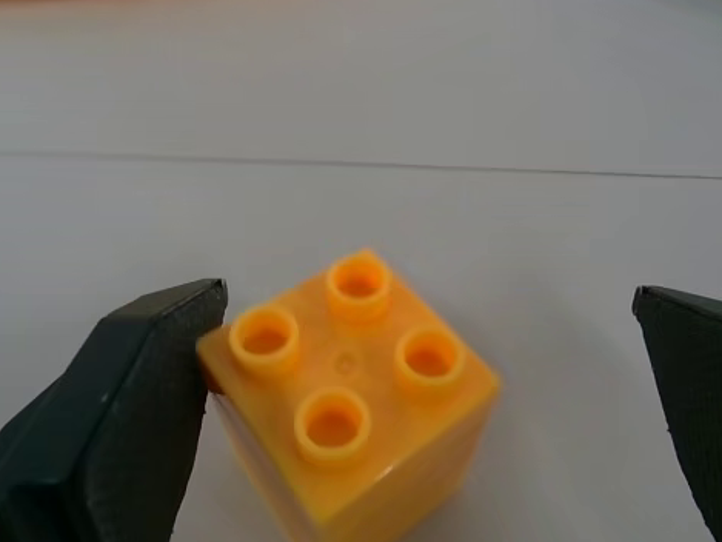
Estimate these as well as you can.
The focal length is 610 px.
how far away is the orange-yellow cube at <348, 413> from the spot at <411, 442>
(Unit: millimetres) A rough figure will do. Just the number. 10
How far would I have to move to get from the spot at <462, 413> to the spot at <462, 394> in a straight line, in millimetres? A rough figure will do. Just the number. 3
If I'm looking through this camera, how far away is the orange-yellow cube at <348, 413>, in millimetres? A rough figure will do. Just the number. 84
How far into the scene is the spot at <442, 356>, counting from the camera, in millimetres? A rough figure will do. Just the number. 91
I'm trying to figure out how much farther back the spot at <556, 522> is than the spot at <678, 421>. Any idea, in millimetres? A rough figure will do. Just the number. 21
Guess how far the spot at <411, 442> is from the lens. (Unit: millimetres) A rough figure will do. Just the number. 84
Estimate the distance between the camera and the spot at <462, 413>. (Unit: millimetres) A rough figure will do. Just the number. 87
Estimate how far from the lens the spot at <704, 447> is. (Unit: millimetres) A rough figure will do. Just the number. 77
